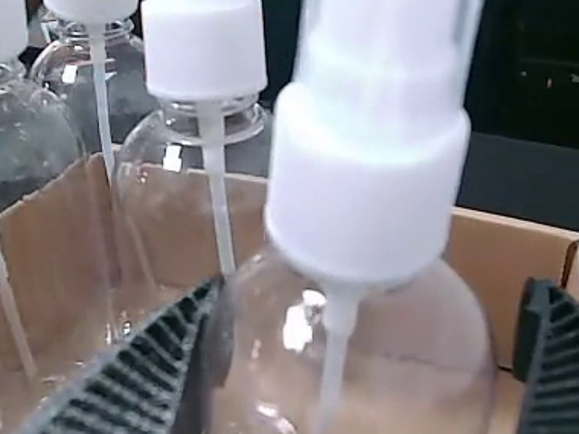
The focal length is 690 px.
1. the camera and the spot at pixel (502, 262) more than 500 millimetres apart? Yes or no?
No.
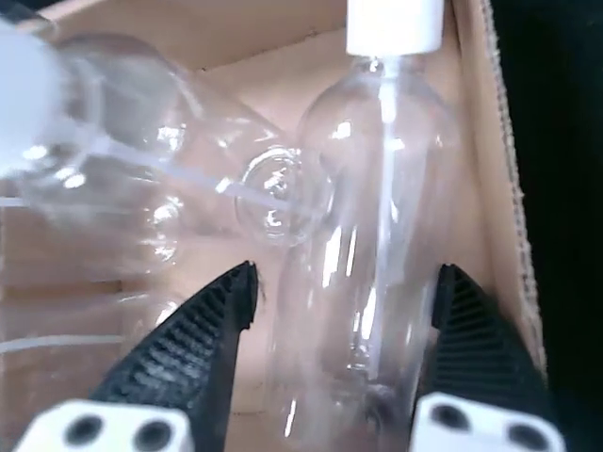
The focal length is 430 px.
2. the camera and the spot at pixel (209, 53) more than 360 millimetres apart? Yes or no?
No.
